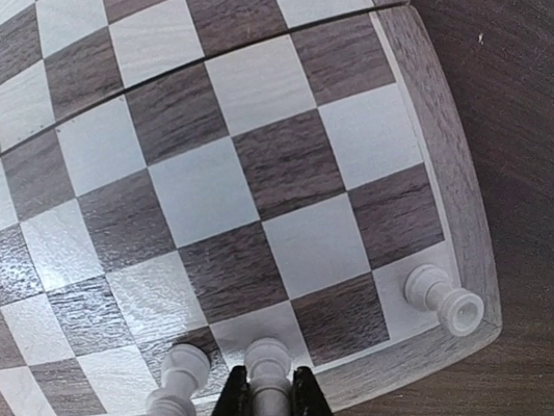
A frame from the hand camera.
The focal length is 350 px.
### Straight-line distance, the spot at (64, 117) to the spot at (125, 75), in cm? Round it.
3 centimetres.

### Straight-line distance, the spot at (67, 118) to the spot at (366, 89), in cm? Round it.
11 centimetres.

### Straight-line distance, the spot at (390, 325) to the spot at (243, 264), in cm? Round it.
6 centimetres.

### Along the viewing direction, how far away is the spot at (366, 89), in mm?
115 millimetres.

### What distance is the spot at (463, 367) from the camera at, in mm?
154 millimetres.

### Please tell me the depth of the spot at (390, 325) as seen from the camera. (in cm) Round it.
12 centimetres.

